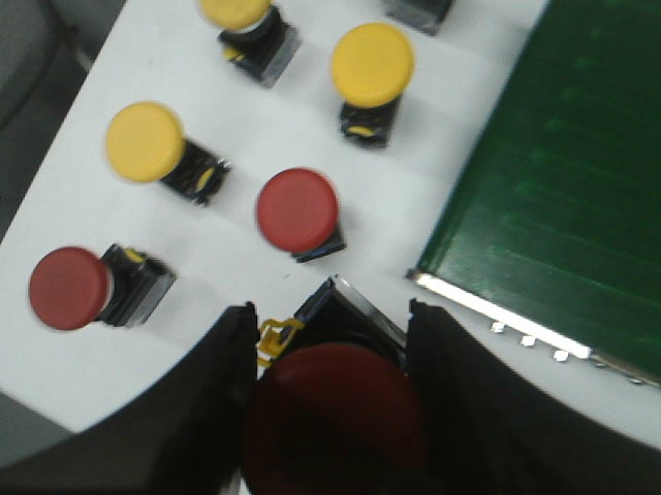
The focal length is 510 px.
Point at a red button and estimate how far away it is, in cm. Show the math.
Location: (69, 278)
Opposite edges: (68, 246), (68, 329)
Size in pixels = 329 - 246 = 83 px
Real size ~ 3.8 cm
Distance from the camera = focal length * real size / size in pixels = 510 * 3.8 / 83 = 23.3 cm
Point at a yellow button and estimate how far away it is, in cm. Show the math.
Location: (373, 61)
Opposite edges: (372, 23), (372, 106)
Size in pixels = 106 - 23 = 83 px
Real size ~ 3.8 cm
Distance from the camera = focal length * real size / size in pixels = 510 * 3.8 / 83 = 23.3 cm
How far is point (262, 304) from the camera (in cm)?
30.1
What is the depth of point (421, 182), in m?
0.298
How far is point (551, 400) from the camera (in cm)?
7.4
